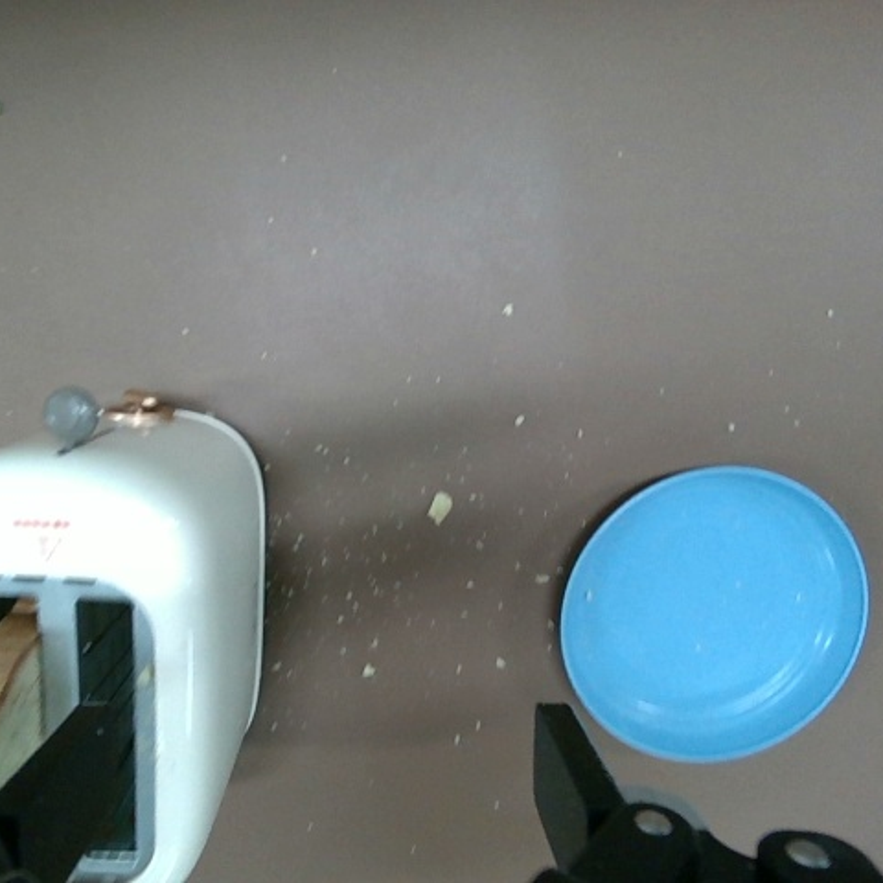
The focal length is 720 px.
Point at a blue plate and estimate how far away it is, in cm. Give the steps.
Position in the image: (716, 602)
Edges: (561, 614), (867, 614)
Size in the image = 867 − 561 = 306 px
True size ≈ 19.6 cm
Depth = focal length × true size ÷ size in the image = 720 × 19.6 ÷ 306 = 46.1 cm
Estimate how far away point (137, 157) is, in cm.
42.6
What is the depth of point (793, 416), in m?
0.46
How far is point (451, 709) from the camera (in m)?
0.49
